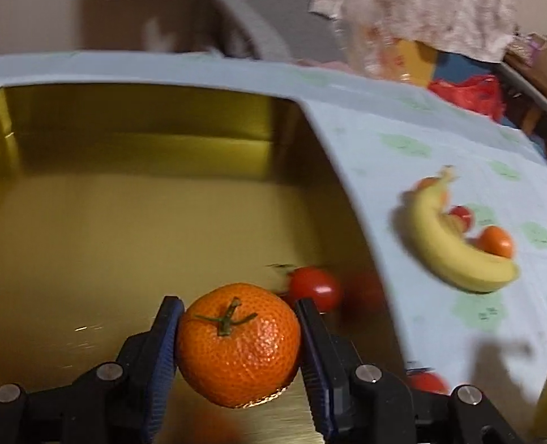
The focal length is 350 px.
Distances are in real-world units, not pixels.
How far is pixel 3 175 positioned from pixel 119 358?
0.23 meters

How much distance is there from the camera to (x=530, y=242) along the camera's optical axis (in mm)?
325

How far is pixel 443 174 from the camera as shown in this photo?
0.933 feet

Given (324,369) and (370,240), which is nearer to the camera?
(324,369)

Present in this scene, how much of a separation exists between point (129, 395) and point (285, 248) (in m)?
0.18

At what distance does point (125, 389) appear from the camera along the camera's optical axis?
72 millimetres

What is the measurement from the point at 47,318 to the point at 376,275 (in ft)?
0.60

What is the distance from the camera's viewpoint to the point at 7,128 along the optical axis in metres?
0.24

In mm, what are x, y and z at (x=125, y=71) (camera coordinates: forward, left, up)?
(367, 177, 184)

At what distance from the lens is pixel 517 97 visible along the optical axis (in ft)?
4.23

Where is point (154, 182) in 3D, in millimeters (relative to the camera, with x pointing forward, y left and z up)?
(252, 90, 30)

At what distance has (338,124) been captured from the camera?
376mm

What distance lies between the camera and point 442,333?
0.22 meters

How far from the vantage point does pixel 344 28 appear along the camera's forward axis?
0.70 metres

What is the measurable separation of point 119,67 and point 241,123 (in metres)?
0.21

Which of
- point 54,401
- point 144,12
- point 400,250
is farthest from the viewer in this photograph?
point 144,12

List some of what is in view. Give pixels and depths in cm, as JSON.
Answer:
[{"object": "held mandarin", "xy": [240, 344], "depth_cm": 9.2}, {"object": "red tomato", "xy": [315, 287], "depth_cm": 19.6}]

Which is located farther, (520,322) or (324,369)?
(520,322)
